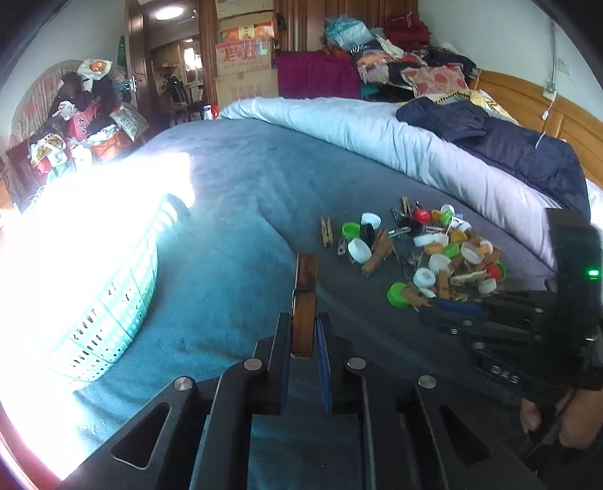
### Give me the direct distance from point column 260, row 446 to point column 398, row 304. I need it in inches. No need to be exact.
I'd say 8 inches.

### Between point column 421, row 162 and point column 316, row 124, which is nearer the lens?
Point column 421, row 162, it seems.

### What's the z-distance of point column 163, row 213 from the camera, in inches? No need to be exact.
Around 14 inches.

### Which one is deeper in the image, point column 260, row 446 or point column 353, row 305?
The farther one is point column 353, row 305.

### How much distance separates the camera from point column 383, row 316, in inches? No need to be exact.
Roughly 9 inches from the viewpoint.

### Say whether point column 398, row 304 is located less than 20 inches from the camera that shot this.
yes

